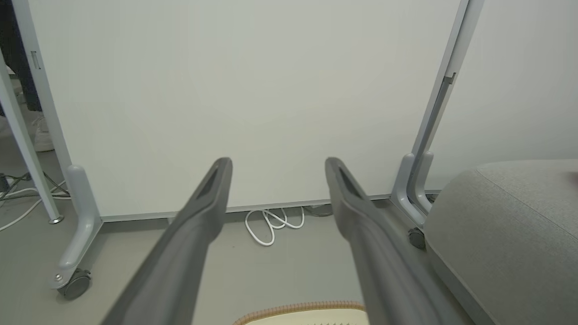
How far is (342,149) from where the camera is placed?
0.746 metres

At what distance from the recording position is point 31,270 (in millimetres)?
604

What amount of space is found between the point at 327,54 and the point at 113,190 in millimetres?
658

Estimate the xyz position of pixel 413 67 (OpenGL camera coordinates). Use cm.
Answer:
(34.0, 26.0, -66.4)

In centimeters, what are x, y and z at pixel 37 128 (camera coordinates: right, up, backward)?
(-123.8, 16.4, -114.6)

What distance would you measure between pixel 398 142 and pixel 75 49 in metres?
0.858

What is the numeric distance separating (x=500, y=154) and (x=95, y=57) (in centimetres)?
130.4

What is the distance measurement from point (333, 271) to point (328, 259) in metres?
0.040

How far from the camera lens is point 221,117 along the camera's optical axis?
613mm

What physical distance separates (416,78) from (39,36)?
0.885 m

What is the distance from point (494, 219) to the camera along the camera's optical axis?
483mm

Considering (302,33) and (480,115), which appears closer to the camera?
(302,33)

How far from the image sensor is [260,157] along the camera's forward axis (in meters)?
0.697

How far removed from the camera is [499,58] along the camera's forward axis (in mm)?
716

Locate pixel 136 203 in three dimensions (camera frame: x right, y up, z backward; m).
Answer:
(-0.423, -0.115, -0.682)

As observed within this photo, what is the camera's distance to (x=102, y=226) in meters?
0.758

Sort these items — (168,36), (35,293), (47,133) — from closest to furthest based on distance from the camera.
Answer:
(168,36), (35,293), (47,133)

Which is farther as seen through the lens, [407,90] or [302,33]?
[407,90]

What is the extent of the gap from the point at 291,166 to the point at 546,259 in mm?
555

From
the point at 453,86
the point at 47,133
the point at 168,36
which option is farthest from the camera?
the point at 47,133

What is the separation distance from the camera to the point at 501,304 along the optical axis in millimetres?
461

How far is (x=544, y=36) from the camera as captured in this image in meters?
0.708

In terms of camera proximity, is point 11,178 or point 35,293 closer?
point 35,293
